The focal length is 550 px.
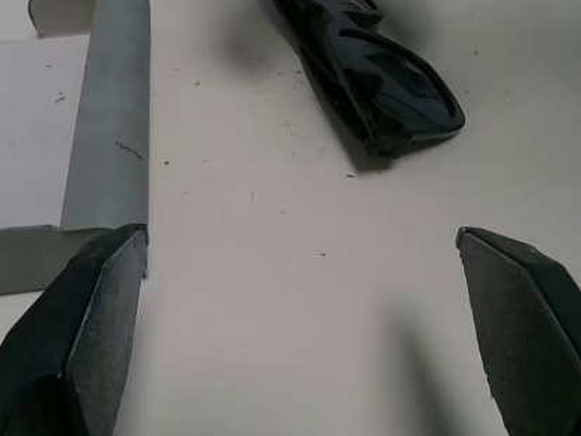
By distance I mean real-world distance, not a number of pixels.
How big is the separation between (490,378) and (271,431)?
0.184ft

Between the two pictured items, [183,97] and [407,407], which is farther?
[183,97]

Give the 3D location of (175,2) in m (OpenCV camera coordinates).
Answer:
(-0.060, -0.113, 0.276)

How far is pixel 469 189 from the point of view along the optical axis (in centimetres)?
18.7

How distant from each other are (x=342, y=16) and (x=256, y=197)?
99mm

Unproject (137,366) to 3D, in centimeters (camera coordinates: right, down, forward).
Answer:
(-4.1, 4.0, 14.6)

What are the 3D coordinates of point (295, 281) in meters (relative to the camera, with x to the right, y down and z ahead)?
(0.001, 0.019, 0.163)

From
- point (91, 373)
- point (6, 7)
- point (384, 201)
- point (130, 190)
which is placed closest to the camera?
point (91, 373)

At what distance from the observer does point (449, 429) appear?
136 millimetres

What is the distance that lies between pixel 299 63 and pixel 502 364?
168 mm

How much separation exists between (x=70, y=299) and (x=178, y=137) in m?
0.125

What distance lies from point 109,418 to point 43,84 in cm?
18.1

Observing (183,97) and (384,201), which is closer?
(384,201)

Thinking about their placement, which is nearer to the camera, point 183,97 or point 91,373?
point 91,373

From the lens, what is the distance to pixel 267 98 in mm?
221

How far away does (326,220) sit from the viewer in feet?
0.587

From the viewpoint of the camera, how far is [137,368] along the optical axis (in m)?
0.146

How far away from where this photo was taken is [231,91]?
0.734 feet

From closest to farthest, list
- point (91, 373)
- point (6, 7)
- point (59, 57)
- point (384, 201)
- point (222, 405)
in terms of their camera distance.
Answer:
1. point (91, 373)
2. point (222, 405)
3. point (384, 201)
4. point (59, 57)
5. point (6, 7)

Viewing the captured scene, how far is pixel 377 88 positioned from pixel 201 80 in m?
0.076

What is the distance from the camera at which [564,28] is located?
0.251 metres

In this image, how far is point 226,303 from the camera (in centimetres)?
15.8

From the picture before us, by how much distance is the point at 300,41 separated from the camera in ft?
0.791
